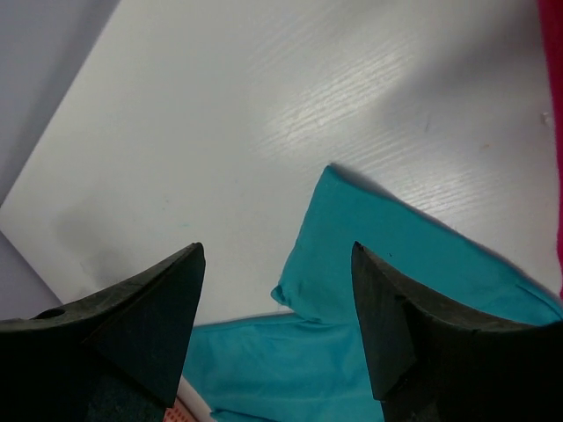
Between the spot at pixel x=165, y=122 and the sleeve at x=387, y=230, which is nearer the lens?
For the sleeve at x=387, y=230 versus the spot at pixel x=165, y=122, closer to the camera is the sleeve at x=387, y=230.
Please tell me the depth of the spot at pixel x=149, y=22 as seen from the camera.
Relative to the camera, the spot at pixel x=149, y=22 sits at a depth of 24.8 centimetres.
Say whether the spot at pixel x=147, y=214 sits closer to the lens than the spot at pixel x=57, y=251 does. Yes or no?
yes
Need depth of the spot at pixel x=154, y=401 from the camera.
Seen from the camera, the spot at pixel x=154, y=401 lies at a depth of 9.5 centimetres.
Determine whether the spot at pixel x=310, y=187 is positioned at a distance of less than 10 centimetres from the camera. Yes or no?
no
